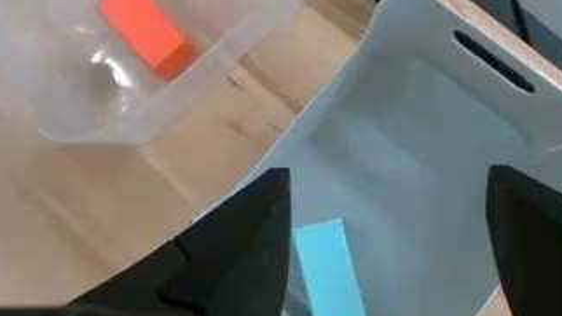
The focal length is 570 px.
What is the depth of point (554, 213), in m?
0.082
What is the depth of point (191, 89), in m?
0.375
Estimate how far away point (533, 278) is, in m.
0.085
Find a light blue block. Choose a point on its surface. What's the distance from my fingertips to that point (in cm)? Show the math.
Where the fingertips would meet: pixel (397, 189), depth ≈ 10.9 cm
Light blue block: pixel (327, 274), depth ≈ 32.6 cm
Ahead = object depth − fingertip depth = 32.6 − 10.9 = 21.7 cm
Right of the fingertips ≈ -1.9 cm
Down from the fingertips ≈ 8.6 cm
Straight-line distance = √(ahead² + right² + down²) = √(21.7² + (-1.9)² + 8.6²) = 23.4 cm
